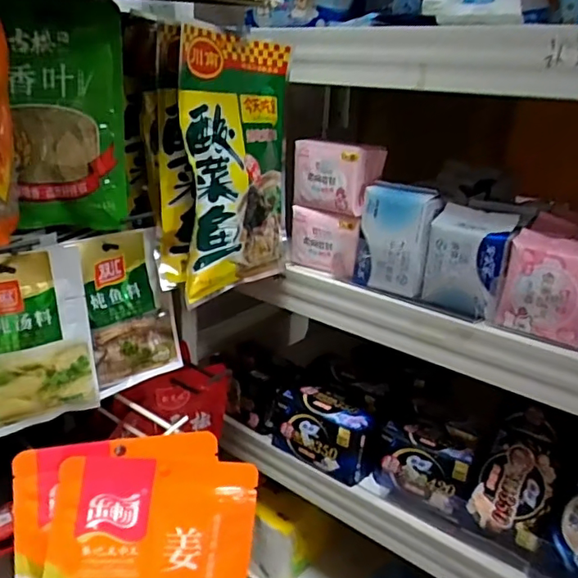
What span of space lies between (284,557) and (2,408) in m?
0.618

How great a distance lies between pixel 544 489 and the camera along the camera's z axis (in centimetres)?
67.1

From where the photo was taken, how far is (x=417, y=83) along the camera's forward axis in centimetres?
56.0

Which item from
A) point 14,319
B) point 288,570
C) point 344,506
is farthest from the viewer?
point 288,570

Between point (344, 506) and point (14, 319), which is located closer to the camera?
point (14, 319)

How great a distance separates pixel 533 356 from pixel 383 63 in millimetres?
340

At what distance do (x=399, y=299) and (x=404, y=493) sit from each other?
0.943 feet

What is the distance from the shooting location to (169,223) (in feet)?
1.879

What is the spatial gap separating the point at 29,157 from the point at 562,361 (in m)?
0.546

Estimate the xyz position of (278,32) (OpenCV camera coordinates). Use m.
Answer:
(-0.012, -0.290, 0.623)

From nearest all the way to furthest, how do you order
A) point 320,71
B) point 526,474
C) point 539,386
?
point 539,386, point 320,71, point 526,474

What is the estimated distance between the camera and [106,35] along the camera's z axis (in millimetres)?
491

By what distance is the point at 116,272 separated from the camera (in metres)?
0.573

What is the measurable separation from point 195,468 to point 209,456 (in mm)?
13

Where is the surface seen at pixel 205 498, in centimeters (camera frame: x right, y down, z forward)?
(-5.6, 14.1, 37.1)

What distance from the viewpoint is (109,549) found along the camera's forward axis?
345mm

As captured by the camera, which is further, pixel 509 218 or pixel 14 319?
pixel 509 218

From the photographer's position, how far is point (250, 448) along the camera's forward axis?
910 mm

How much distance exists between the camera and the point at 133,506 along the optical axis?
357 mm

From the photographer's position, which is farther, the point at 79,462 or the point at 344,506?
the point at 344,506

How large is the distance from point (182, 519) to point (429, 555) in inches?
18.77

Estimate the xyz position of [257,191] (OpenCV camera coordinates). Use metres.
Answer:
(-0.036, -0.109, 0.622)

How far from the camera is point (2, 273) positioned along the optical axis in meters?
0.493
